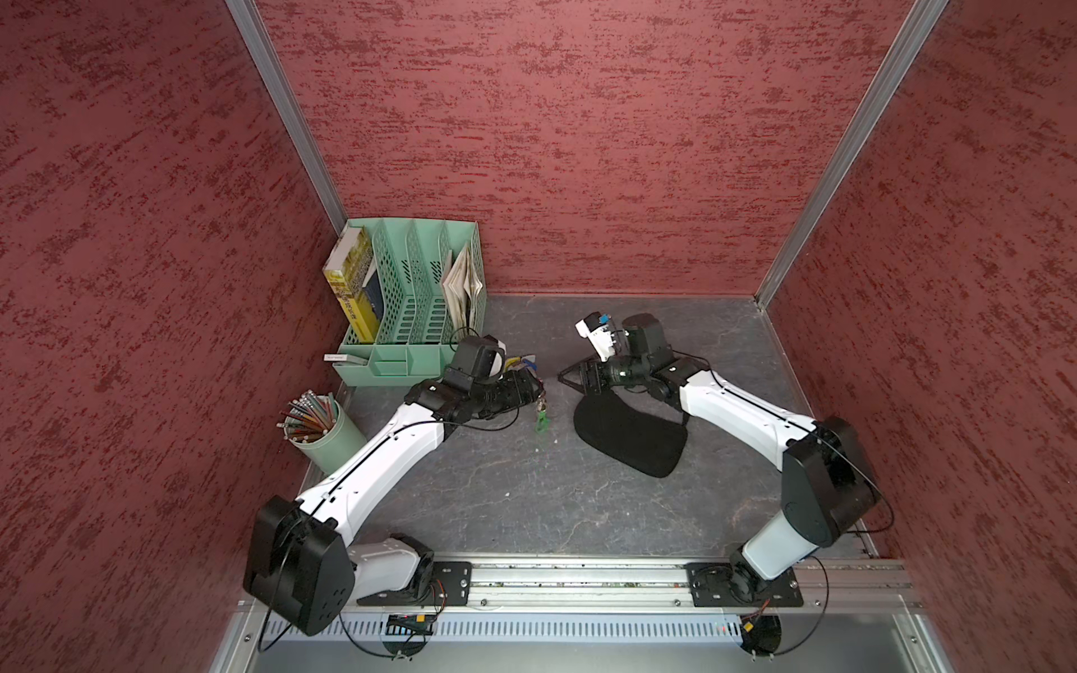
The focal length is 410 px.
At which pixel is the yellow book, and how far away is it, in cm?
(347, 266), 92.9 cm
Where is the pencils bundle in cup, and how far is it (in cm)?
(307, 416), 82.5 cm
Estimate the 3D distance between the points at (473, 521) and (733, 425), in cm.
55.9
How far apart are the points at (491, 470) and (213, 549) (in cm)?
48.6
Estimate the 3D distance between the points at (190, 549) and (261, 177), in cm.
65.6
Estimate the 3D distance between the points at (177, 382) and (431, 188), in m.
0.64
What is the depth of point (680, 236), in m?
1.11
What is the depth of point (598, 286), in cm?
125.3
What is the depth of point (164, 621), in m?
0.59
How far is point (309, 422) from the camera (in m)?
0.83
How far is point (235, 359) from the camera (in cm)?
71.8
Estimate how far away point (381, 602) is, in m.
0.73
